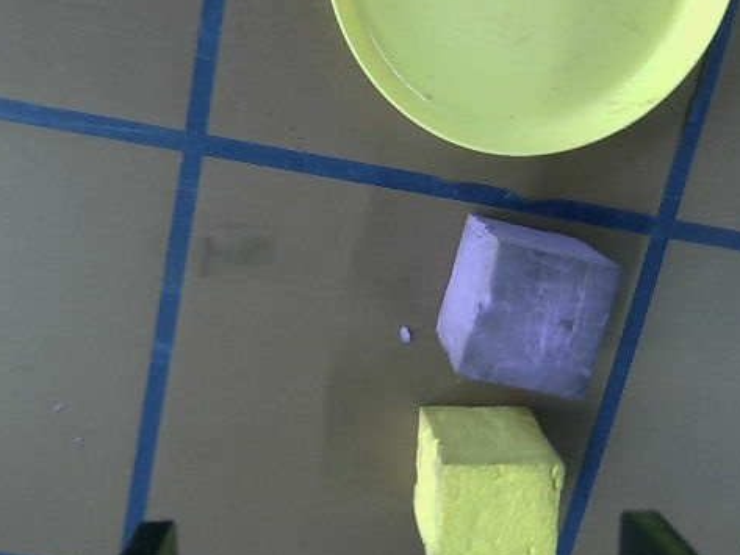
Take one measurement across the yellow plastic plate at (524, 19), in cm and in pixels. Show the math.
True size ~ 17.3 cm
Edge pixels: (338, 21), (718, 21)
Size in the image = 718 - 338 = 380 px
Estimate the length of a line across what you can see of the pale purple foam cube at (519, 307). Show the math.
True size ~ 7.6 cm
Edge pixels: (448, 288), (605, 331)
Size in the image = sqrt((605 - 448)**2 + (331 - 288)**2) = 163 px
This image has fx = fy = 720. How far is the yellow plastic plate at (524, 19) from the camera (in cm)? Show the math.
Depth = focal length * true size / size in the image = 720 * 17.3 / 380 = 32.8 cm
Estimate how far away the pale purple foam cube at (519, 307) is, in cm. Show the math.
Depth = focal length * true size / size in the image = 720 * 7.6 / 163 = 33.6 cm
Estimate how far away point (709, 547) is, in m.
0.416
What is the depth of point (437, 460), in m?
0.334
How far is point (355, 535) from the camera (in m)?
0.399
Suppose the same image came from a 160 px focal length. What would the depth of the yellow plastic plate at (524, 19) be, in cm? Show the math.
Depth = focal length * true size / size in the image = 160 * 17.3 / 380 = 7.3 cm
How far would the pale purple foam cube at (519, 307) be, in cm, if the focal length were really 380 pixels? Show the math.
Depth = focal length * true size / size in the image = 380 * 7.6 / 163 = 17.7 cm
